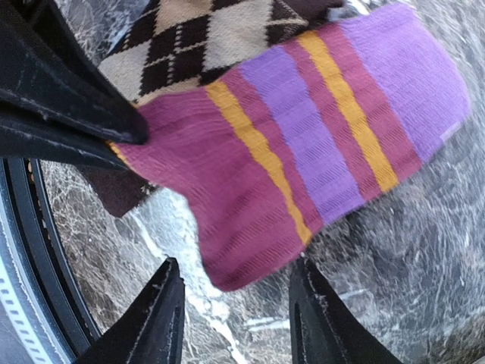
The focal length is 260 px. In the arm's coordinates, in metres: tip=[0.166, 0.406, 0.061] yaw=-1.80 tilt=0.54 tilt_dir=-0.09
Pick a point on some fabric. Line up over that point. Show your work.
Fabric: pixel (311, 129)
Spot straight below the gripper: (246, 234)
Gap right in the image: about 0.029 m
Gap up in the image: about 0.051 m
Image right, in the arm's axes = (cos(yaw), sin(yaw)) = (cos(-1.80), sin(-1.80)) = (-0.227, -0.974)
Image up, in the arm's axes = (-sin(yaw), cos(yaw)) = (0.974, -0.227)
Move = gap right * image right + gap up * image up = 0.029 * (-0.227, -0.974) + 0.051 * (0.974, -0.227) = (0.043, -0.040) m
New position = tip + move = (0.166, 0.406) + (0.043, -0.040) = (0.209, 0.366) m
Distance to move = sqrt(0.043^2 + (-0.040)^2) = 0.059 m
Lined up before the move (within 0.02 m)? 0.059 >= 0.02, so no
